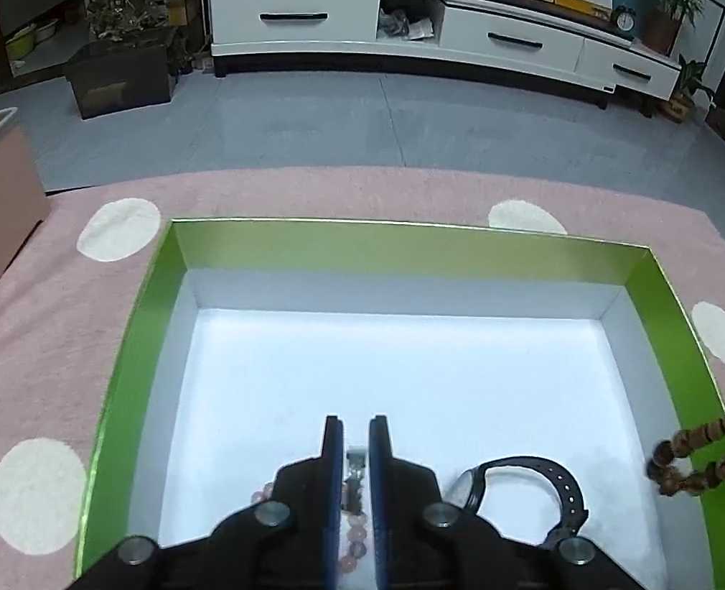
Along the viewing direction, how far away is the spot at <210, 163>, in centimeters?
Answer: about 113.5 centimeters
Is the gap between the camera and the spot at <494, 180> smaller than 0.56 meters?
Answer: yes
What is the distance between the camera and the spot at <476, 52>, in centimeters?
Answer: about 148.8 centimeters
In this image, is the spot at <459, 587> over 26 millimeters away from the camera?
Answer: yes
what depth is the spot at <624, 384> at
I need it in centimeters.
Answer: about 24.6 centimeters
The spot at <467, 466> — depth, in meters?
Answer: about 0.211 meters
